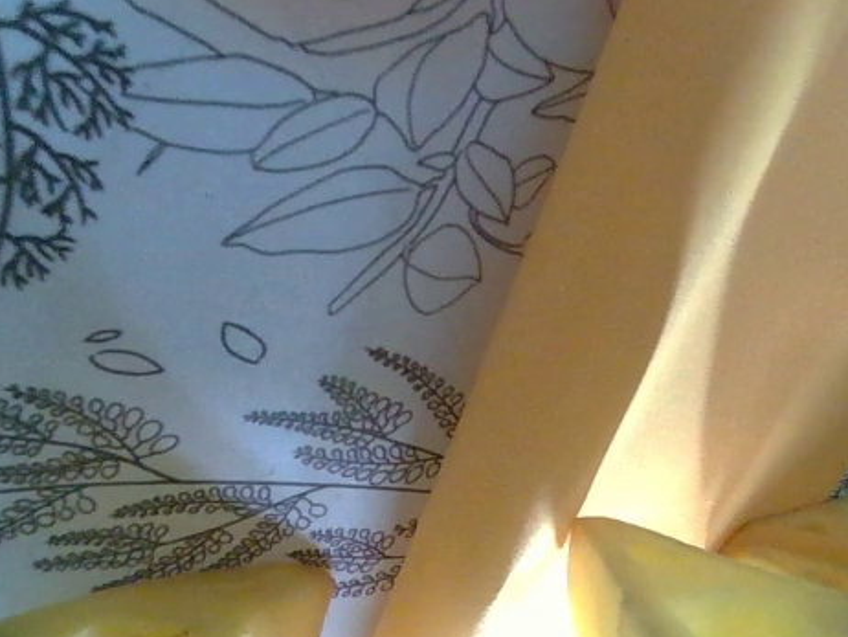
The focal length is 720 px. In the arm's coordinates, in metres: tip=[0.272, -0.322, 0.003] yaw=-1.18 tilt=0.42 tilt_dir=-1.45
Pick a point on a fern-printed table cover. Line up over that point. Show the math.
Fern-printed table cover: at (197, 133)
Where the gripper would land: (431, 556)
Error right in the picture ≈ -0.018 m
Error up in the picture ≈ 0.061 m
Picture right, in the arm's axes = (cos(yaw), sin(yaw)) = (cos(-1.18), sin(-1.18)) = (0.381, -0.925)
Picture up, in the arm's axes = (-sin(yaw), cos(yaw)) = (0.925, 0.381)
Move = error right * picture right + error up * picture up = -0.018 * (0.381, -0.925) + 0.061 * (0.925, 0.381) = (0.050, 0.040) m
New position = tip + move = (0.272, -0.322) + (0.050, 0.040) = (0.322, -0.282) m
Distance to move = sqrt(0.050^2 + 0.040^2) = 0.064 m
Already lined up (within 0.02 m)? 0.064 >= 0.02, so no
